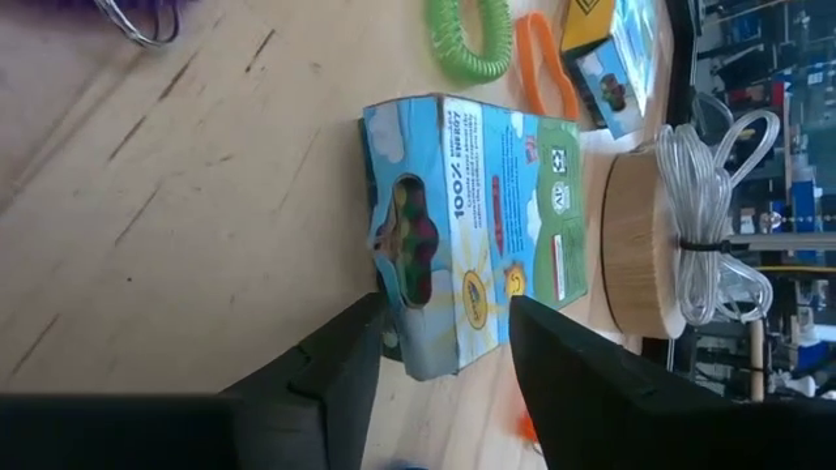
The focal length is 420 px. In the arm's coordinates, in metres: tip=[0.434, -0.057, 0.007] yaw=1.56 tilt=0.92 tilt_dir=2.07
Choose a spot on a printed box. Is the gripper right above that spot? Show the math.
Printed box: at (472, 229)
Going straight down, the gripper lands at: (456, 308)
Gap right in the picture ≈ 0.006 m
Gap up in the picture ≈ 0.021 m
Picture right, in the arm's axes = (cos(yaw), sin(yaw)) = (cos(1.56), sin(1.56)) = (0.011, 1.000)
Picture up, in the arm's axes = (-sin(yaw), cos(yaw)) = (-1.000, 0.011)
Move = gap right × picture right + gap up × picture up = 0.006 × (0.011, 1.000) + 0.021 × (-1.000, 0.011) = (-0.021, 0.006) m
New position = tip + move = (0.434, -0.057) + (-0.021, 0.006) = (0.413, -0.051) m
Length of the move = √((-0.021)² + 0.006²) = 0.022 m
Lined up (within 0.02 m)? 0.022 ≥ 0.02, so no
